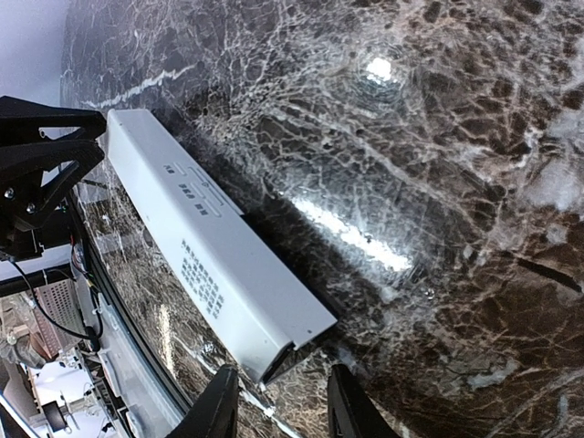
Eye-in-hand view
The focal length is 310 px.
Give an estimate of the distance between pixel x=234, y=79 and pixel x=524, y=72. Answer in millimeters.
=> About 93mm.
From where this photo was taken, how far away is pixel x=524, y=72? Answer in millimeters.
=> About 46mm.
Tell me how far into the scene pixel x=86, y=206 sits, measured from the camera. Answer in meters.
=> About 0.359m.
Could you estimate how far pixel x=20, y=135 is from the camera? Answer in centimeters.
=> About 13.4cm.
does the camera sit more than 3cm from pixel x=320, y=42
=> Yep.
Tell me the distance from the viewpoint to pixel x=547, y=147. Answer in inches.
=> About 1.8in.
